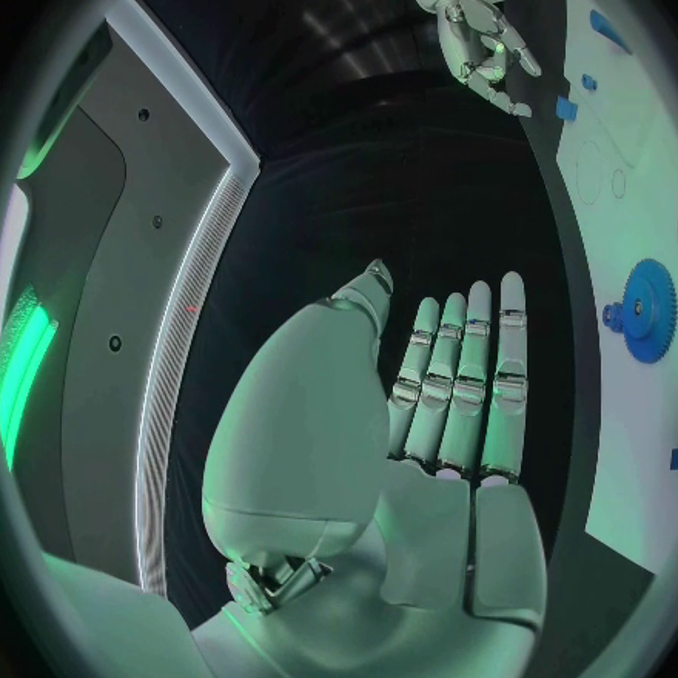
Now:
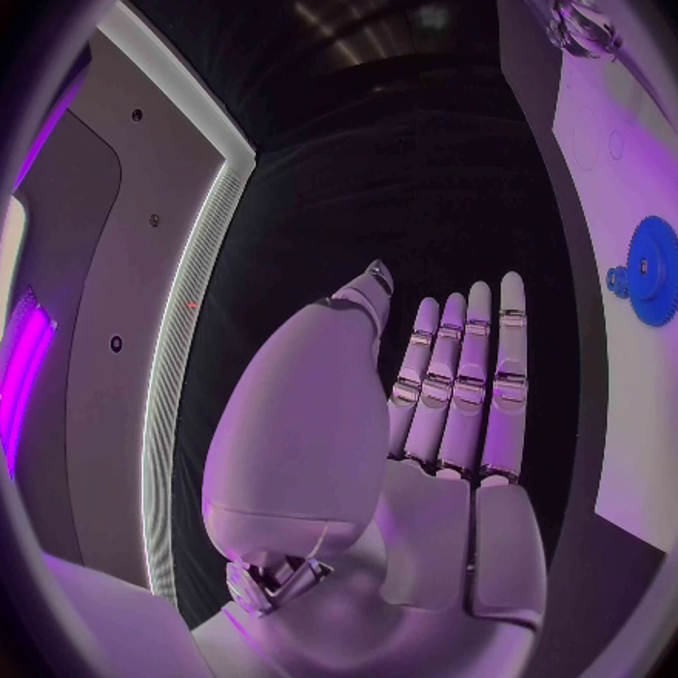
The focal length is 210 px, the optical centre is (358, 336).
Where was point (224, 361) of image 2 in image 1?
[223, 366]
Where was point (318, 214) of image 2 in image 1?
[321, 225]
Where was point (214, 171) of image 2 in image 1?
[219, 176]
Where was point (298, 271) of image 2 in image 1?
[300, 281]
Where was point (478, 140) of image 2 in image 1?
[480, 158]
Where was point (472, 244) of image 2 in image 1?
[472, 260]
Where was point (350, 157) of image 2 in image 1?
[354, 170]
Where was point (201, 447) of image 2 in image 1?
[197, 451]
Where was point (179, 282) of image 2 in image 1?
[180, 285]
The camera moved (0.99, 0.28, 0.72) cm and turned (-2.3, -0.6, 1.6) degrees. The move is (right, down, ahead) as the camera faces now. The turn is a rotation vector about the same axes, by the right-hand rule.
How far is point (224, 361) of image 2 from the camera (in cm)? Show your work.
Same point in image 1: (223, 366)
Lens distortion: too large to triangulate
Depth by eye ≈ 86.9 cm
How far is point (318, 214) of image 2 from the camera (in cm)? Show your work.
Same point in image 1: (321, 225)
Lens distortion: too large to triangulate
Depth by eye ≈ 87.5 cm
